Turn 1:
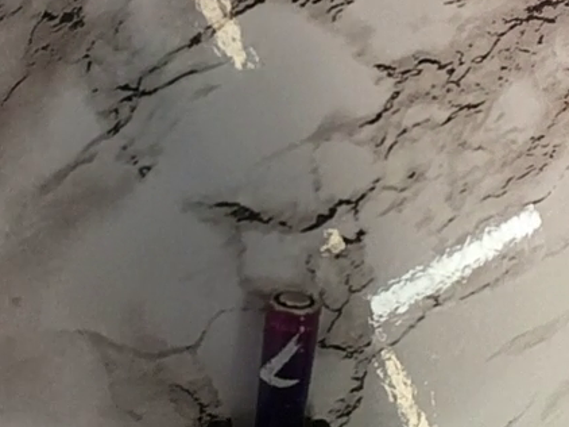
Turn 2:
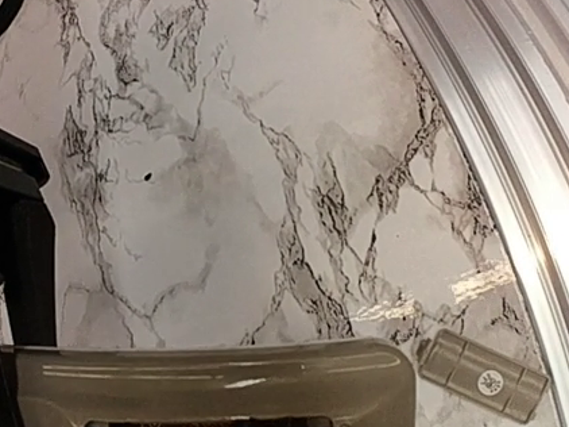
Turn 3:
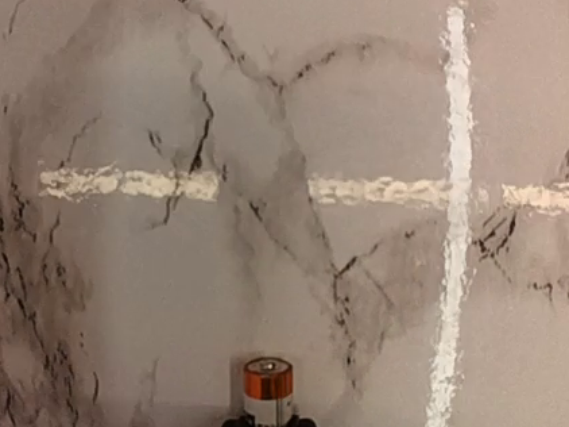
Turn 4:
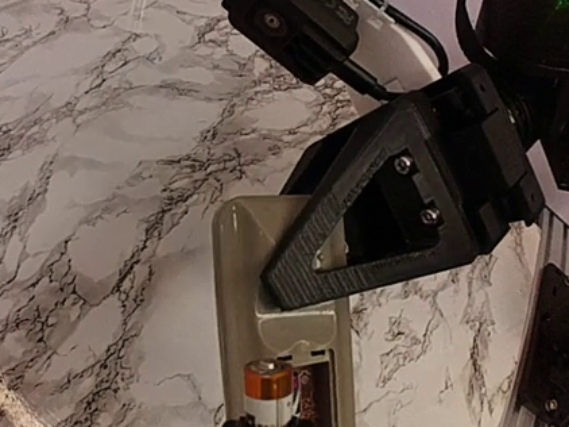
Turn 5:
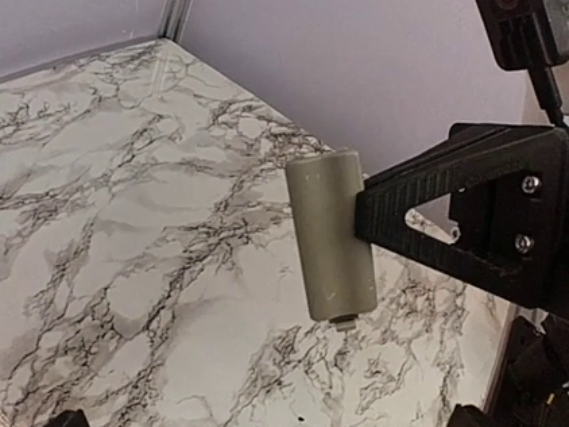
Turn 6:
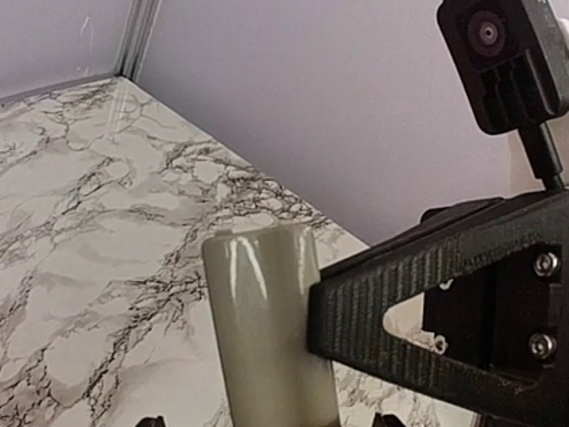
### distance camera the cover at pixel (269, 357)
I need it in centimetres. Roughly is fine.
9

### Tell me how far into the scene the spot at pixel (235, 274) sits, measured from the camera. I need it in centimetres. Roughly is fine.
9

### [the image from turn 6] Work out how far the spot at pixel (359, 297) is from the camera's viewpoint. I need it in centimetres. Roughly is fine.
9

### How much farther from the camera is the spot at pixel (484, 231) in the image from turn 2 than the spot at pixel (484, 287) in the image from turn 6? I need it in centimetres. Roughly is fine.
7

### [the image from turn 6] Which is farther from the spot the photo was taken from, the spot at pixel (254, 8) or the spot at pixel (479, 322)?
spot at pixel (254, 8)

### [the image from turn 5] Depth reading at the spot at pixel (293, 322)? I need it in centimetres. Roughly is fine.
43

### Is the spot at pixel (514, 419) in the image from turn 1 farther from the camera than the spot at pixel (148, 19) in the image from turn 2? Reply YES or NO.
NO.

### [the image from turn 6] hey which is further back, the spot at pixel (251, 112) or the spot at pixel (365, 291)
spot at pixel (251, 112)

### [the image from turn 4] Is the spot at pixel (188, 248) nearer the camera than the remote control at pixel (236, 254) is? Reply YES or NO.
NO.

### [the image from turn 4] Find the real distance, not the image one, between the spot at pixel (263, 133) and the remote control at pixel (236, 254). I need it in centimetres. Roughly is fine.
31

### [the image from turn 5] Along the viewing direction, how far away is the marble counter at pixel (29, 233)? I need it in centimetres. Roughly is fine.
38

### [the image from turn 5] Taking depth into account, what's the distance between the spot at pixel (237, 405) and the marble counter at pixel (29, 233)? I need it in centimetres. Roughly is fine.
25

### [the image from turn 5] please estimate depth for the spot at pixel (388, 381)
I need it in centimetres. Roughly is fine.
42

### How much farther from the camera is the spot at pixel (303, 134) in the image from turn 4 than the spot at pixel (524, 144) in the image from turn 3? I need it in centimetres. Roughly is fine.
37

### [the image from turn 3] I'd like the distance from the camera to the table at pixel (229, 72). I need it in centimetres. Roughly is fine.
9

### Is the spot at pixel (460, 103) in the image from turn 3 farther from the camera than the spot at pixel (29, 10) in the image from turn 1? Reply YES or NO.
YES.

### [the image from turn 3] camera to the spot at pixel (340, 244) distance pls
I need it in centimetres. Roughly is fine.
10

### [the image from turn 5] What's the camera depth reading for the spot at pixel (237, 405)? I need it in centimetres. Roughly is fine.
35

